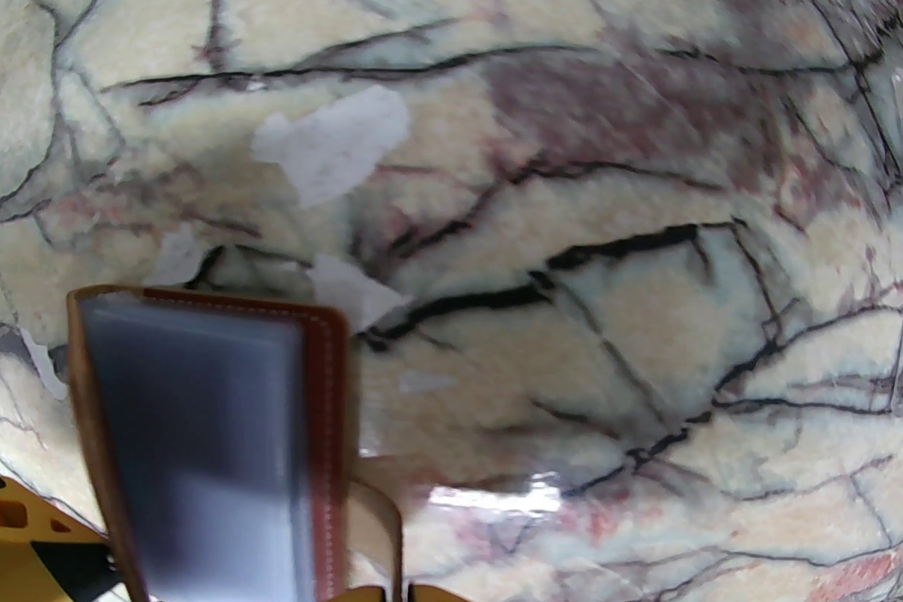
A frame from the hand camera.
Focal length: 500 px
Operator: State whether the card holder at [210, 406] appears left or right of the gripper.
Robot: Left
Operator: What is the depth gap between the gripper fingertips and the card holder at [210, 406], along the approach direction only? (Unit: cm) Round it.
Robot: 3 cm
